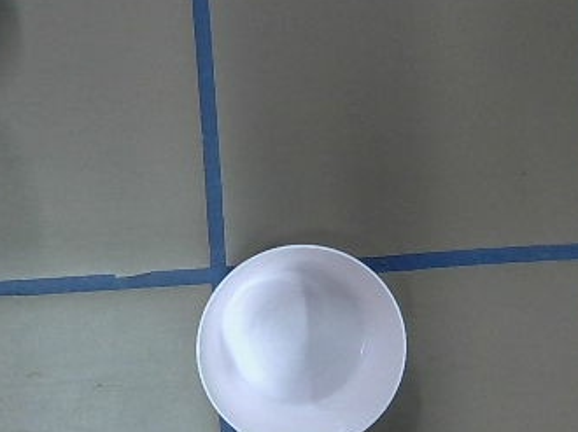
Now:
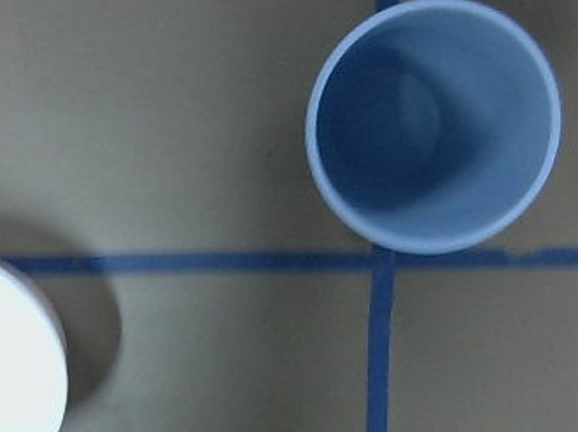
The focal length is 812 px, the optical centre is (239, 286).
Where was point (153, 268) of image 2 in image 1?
[438, 263]
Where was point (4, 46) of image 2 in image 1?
[331, 107]
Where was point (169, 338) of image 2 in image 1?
[450, 316]
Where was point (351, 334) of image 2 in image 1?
out of view
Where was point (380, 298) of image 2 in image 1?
out of view
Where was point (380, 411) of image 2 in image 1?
out of view
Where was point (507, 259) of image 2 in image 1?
out of view
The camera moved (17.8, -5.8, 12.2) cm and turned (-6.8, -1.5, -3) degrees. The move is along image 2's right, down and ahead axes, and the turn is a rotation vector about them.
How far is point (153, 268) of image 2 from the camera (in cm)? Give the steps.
Same point in image 1: (438, 263)
Lens distortion: small
With the camera's turn undone = (438, 263) rotated by (6.8, 1.5, 3) degrees = (466, 177)
Shift in x = 466 - 153 = 313 px
Pixels from centre = 466 - 239 = 227 px
Depth = (focal length × move right - pixels from centre × move ahead) / shift = (812 × 17.8 - 227 × 12.2) / 313 = (14453.6 - 2769.4) / 313 = 11684.2 / 313 = 37.3 cm
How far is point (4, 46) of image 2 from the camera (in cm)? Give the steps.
Same point in image 1: (331, 107)
Lens distortion: small
With the camera's turn undone = (331, 107) rotated by (6.8, 1.5, 3) degrees = (368, 8)
Shift in x = 368 - 4 = 364 px
Pixels from centre = 368 - 239 = 129 px
Depth = (focal length × move right - pixels from centre × move ahead) / shift = (812 × 17.8 - 129 × 12.2) / 364 = (14453.6 - 1573.8) / 364 = 12879.8 / 364 = 35.4 cm
